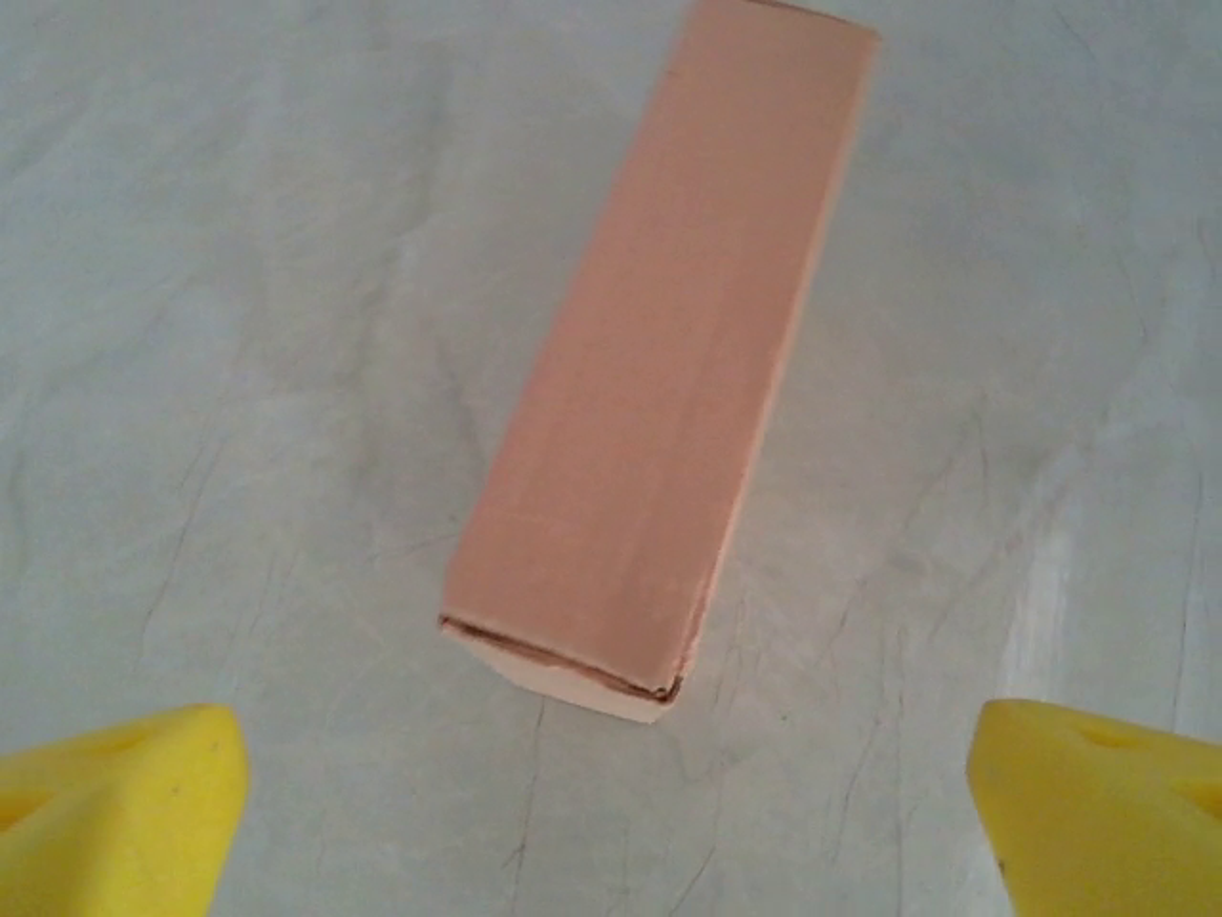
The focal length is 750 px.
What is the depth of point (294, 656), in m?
0.217
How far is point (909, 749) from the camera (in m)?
0.205
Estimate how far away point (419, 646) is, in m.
0.217
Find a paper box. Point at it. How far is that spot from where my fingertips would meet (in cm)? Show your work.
Where the fingertips would meet: pixel (606, 744), depth ~ 9.3 cm
Paper box: pixel (659, 383), depth ~ 13.2 cm
Ahead = object depth - fingertip depth = 13.2 - 9.3 = 3.9 cm
Right of the fingertips ~ 1.0 cm
Down from the fingertips ~ -4.9 cm
Distance = sqrt(ahead**2 + right**2 + down**2) = sqrt(3.9**2 + 1.0**2 + (-4.9)**2) = 6.3 cm
